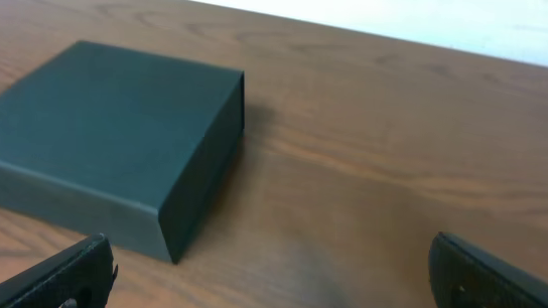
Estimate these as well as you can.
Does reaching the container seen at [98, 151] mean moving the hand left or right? Left
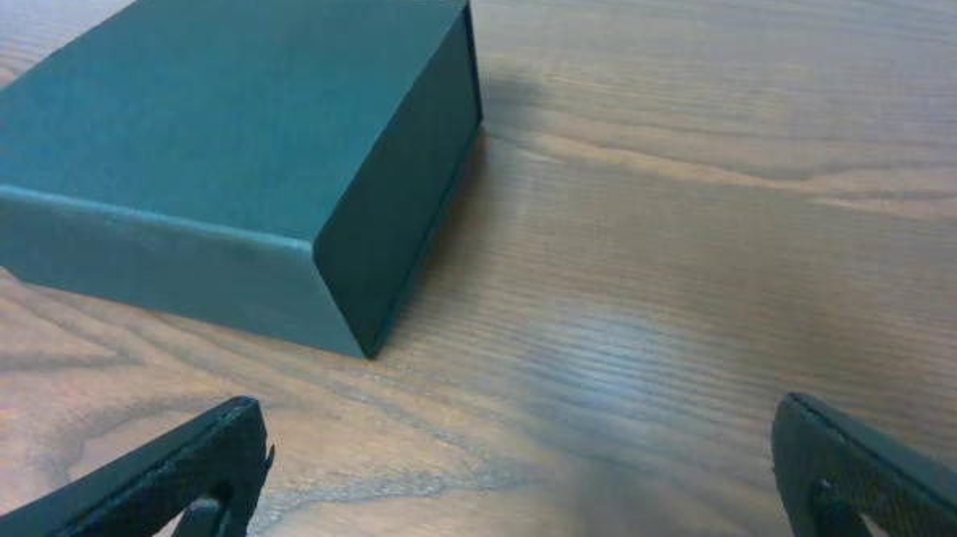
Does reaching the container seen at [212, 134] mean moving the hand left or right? Left
